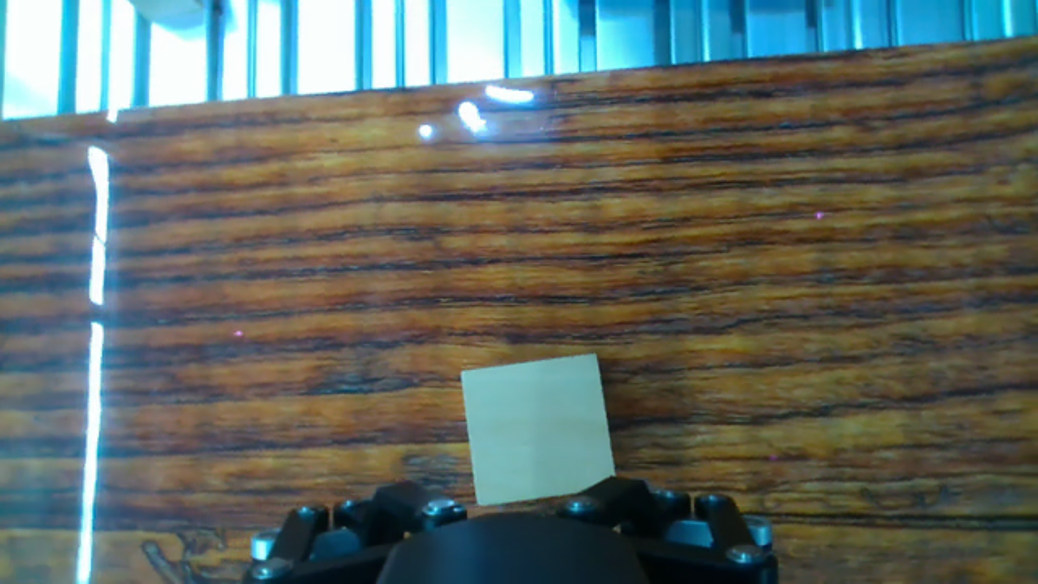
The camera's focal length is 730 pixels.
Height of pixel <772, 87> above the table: 0 cm
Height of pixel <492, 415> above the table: 6 cm
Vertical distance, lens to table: 38 cm
